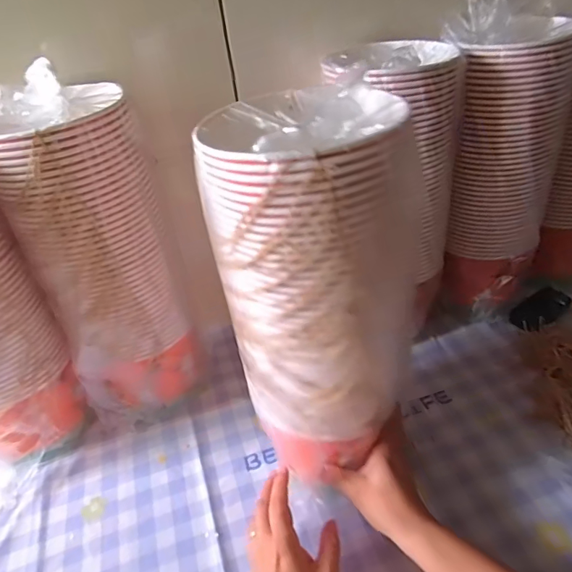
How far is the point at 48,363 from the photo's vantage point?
583mm

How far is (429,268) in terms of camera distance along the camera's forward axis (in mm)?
683

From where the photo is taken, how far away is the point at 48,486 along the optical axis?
616 millimetres

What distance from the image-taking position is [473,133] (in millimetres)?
610

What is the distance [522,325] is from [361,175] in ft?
1.867

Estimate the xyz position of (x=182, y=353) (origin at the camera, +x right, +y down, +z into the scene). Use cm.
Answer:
(-14.8, 9.7, 65.7)

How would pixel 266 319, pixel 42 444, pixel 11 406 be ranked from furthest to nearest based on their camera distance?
pixel 42 444, pixel 11 406, pixel 266 319

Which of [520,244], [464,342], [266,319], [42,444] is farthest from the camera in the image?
[464,342]

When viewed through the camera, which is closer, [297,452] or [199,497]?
[297,452]

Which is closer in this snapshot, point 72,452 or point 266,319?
point 266,319

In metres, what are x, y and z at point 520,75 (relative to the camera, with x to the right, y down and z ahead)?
(0.276, -0.247, 0.539)

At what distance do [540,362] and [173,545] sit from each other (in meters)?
0.555

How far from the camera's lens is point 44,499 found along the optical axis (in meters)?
0.600

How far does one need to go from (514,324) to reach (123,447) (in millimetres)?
638

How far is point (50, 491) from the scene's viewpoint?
61.0cm

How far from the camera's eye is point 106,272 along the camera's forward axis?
1.708 feet

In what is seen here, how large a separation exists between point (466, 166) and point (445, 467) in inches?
16.01

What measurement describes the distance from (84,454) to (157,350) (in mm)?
193

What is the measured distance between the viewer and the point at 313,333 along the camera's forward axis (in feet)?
1.260

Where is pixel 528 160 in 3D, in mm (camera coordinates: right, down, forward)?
(319, -165, 605)

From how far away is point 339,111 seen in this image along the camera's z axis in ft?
1.167
